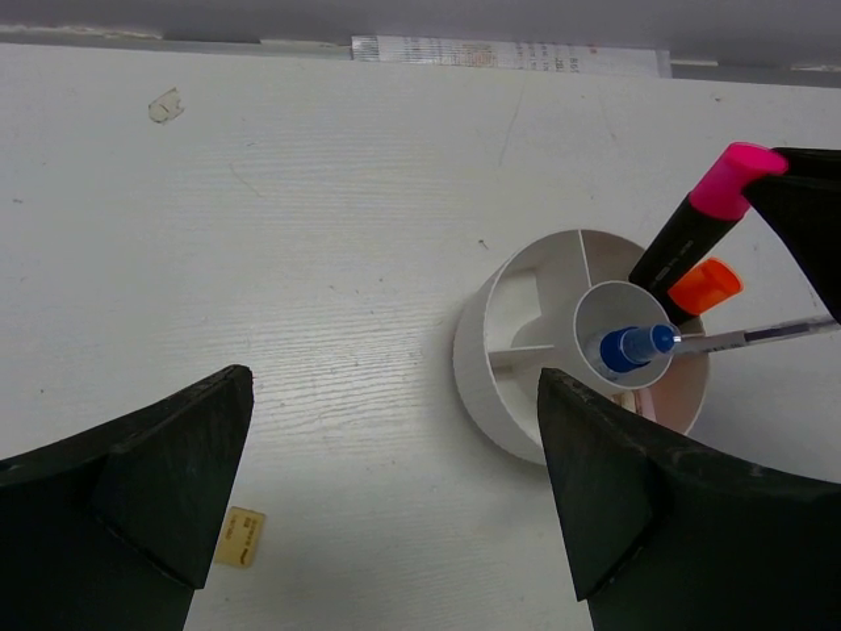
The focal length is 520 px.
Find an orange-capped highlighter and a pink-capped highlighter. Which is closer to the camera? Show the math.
Orange-capped highlighter: at (711, 281), depth ≈ 29.4 cm
Pink-capped highlighter: at (707, 213), depth ≈ 24.2 cm
Depths: 24.2 < 29.4
Closer to the camera: pink-capped highlighter
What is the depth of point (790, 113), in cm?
52.0
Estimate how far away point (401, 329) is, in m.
0.386
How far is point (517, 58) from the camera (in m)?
0.482
